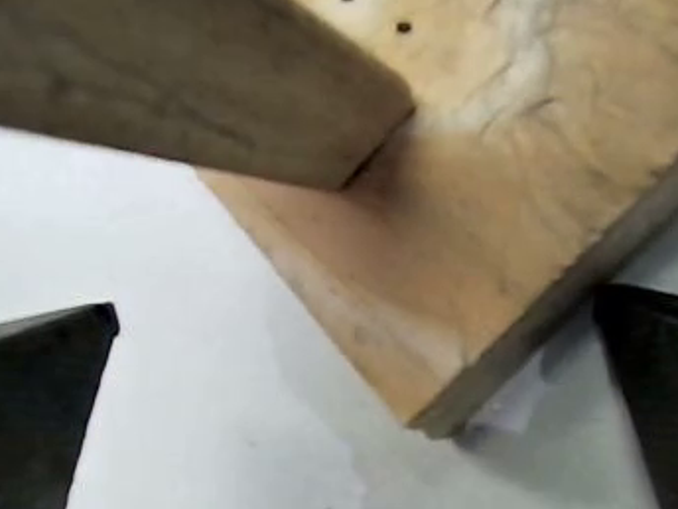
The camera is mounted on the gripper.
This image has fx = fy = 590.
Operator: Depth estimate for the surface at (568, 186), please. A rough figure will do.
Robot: 0.08 meters
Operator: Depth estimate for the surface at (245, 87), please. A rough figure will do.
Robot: 0.07 meters
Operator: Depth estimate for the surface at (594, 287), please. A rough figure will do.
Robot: 0.09 meters
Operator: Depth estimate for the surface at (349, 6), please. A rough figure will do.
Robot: 0.10 meters
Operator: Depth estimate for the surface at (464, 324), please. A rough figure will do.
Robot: 0.08 meters
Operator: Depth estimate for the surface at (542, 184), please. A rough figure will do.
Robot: 0.08 meters
